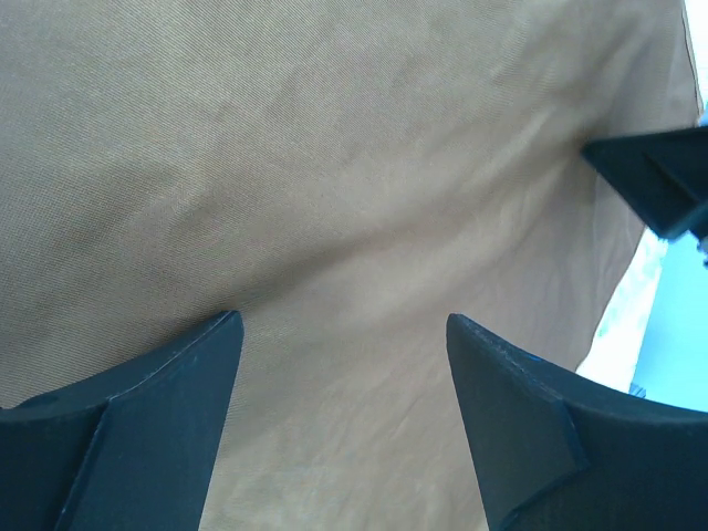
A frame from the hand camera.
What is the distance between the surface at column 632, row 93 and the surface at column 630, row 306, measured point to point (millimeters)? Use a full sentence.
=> Taking depth into account, the surface at column 632, row 93 and the surface at column 630, row 306 are 231 mm apart.
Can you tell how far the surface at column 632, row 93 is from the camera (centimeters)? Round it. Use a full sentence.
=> The range from the camera to the surface at column 632, row 93 is 29 cm.
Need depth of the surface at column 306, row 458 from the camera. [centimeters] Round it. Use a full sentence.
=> The z-distance from the camera to the surface at column 306, row 458 is 20 cm.
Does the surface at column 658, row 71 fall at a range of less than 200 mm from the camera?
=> No.
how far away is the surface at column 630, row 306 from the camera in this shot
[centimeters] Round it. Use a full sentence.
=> The surface at column 630, row 306 is at a depth of 43 cm.
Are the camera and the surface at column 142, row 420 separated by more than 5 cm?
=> Yes.
